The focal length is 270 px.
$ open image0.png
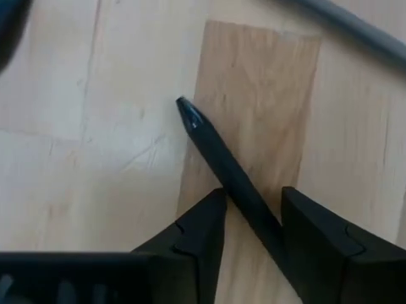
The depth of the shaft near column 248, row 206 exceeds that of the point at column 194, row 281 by 34 mm.
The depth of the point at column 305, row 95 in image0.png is 88 mm.
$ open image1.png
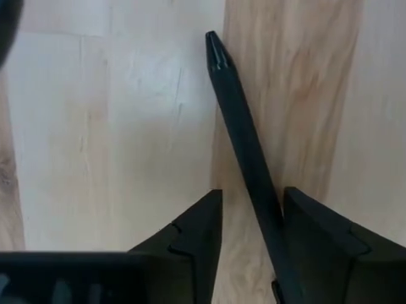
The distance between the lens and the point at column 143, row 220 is 118 mm.
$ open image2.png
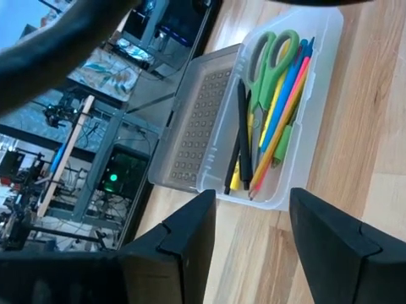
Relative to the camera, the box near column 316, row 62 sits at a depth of 227 mm.
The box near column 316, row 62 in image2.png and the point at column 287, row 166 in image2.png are 93 mm apart.
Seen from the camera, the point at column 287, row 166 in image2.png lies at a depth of 219 mm.
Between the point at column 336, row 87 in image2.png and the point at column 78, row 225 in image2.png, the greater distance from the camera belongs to the point at column 78, row 225 in image2.png.
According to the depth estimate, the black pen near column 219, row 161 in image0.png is 89 mm from the camera.
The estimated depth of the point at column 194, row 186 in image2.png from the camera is 371 mm.
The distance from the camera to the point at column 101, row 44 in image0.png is 95 mm.
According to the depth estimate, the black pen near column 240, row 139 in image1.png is 94 mm from the camera.
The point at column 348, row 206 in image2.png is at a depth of 194 mm.
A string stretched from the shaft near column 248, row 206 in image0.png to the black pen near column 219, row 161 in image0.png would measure 18 mm.
